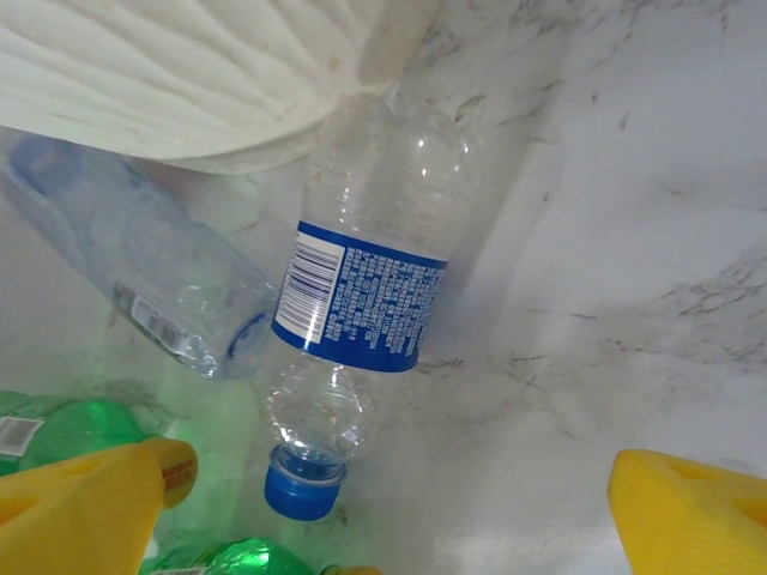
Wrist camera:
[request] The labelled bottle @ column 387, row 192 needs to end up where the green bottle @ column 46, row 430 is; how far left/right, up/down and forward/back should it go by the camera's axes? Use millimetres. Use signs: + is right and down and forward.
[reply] -159, +98, +60
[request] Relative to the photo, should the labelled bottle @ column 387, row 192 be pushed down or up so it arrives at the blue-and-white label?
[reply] down
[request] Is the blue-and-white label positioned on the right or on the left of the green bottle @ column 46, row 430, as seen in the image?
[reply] right
